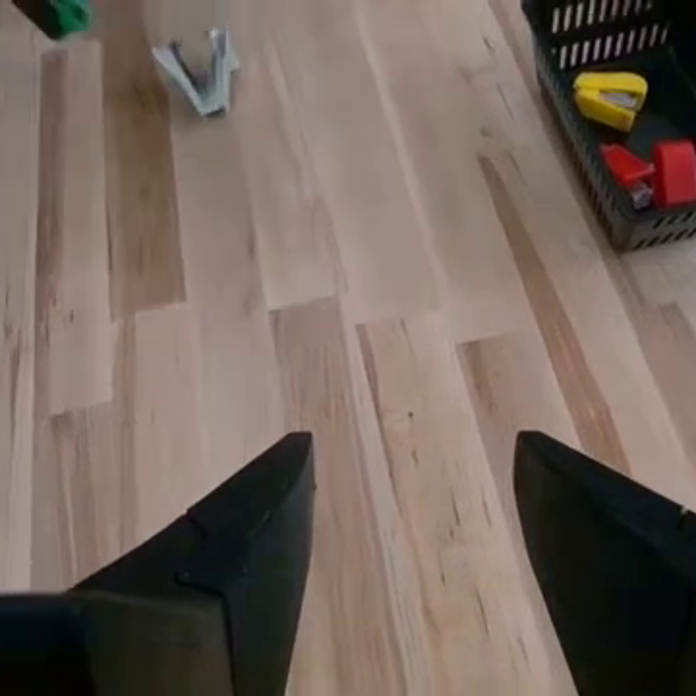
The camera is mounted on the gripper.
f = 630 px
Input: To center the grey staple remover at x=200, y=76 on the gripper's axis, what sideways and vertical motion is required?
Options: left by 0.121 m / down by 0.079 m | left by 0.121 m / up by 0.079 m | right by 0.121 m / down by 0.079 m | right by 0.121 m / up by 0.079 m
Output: left by 0.121 m / up by 0.079 m
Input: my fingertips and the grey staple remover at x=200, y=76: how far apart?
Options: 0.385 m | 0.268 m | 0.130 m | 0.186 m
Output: 0.385 m
